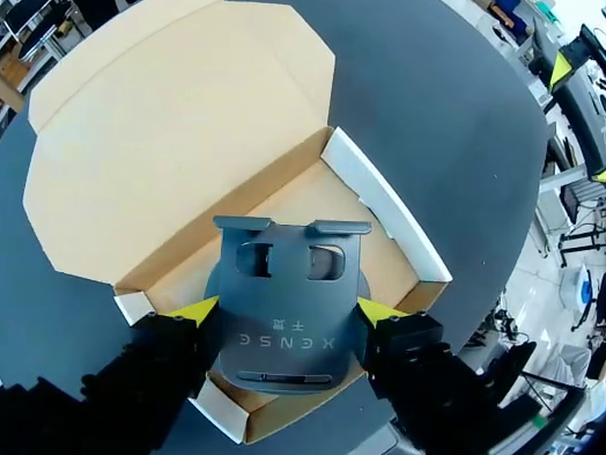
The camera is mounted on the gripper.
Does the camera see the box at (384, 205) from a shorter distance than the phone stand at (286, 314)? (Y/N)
N
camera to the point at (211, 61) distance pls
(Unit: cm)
12.2 cm
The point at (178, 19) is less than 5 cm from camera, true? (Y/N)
N
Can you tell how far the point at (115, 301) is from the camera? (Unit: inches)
6.3 in
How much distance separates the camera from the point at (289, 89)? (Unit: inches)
5.5 in
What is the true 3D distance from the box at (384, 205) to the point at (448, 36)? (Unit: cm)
34.4 cm
